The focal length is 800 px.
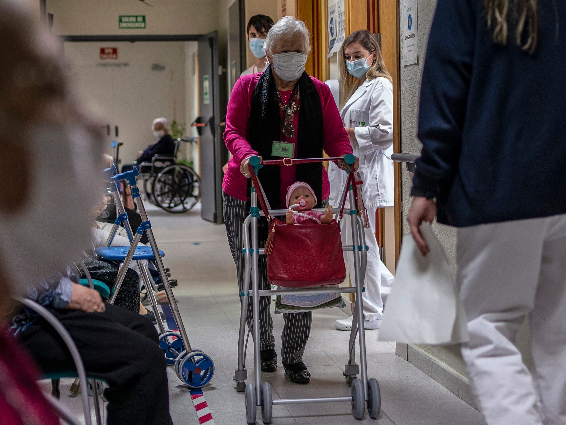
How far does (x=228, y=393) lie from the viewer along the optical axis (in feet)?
10.9

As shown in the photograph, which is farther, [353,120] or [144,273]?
[353,120]

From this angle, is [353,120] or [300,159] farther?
[353,120]

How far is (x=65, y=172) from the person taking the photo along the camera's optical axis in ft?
2.00

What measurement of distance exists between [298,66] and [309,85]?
0.12 meters

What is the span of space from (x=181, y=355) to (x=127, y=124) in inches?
502

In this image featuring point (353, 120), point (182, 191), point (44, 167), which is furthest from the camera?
point (182, 191)

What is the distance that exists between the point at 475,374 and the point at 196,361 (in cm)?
162

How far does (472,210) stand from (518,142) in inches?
7.2

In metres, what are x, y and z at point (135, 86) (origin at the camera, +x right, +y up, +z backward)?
(-2.89, 2.46, -15.48)

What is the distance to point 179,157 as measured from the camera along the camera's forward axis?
1508 cm

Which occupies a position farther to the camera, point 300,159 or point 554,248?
point 300,159

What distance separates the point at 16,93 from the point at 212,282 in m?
5.28

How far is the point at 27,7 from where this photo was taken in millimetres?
569

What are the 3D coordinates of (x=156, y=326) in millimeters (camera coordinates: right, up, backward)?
(-673, -609, -4209)

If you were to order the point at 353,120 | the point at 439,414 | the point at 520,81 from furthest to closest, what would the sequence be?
the point at 353,120, the point at 439,414, the point at 520,81

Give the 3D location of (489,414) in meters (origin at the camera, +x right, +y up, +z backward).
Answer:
(0.47, -0.46, -1.85)

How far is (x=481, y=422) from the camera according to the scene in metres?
2.92

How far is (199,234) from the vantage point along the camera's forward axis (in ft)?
28.4

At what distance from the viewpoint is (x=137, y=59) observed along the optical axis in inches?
608

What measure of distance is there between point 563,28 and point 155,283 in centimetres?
255

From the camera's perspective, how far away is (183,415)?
9.99 ft

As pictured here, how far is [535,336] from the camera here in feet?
6.52
